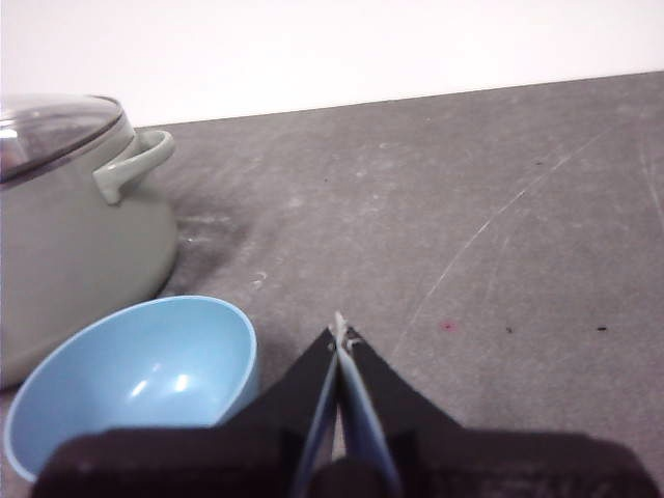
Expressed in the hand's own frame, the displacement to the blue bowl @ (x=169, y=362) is 104 mm to the left, 97 mm down and 127 mm forward.
